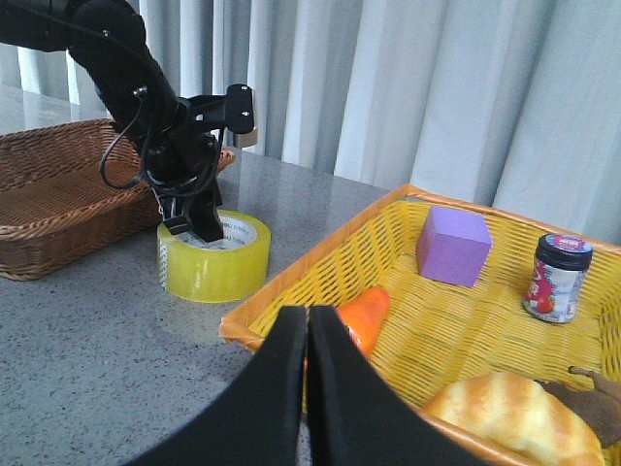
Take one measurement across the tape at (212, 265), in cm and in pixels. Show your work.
Actual size ≈ 10.6 cm
Edges: (157, 256), (269, 256)
Size in the image = 269 − 157 = 112 px
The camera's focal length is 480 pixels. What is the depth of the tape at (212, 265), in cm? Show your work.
Distance = focal length × actual size / size in the image = 480 × 10.6 / 112 = 45.4 cm
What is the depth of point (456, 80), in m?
0.700
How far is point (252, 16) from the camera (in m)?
0.783
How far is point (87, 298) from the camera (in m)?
0.428
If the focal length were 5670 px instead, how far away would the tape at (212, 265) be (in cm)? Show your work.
Distance = focal length × actual size / size in the image = 5670 × 10.6 / 112 = 536.6 cm
